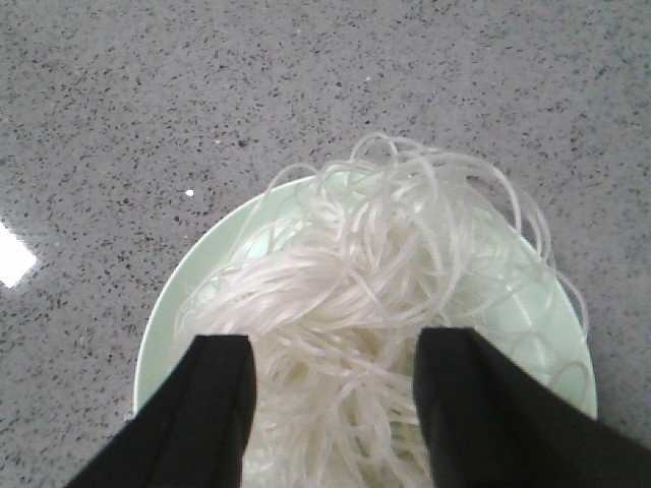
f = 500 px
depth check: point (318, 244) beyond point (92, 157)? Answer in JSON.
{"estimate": false}
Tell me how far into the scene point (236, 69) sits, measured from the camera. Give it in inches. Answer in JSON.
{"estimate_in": 11.7}
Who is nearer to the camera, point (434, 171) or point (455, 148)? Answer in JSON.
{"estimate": "point (434, 171)"}
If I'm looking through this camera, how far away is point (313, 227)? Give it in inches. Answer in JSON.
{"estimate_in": 8.9}
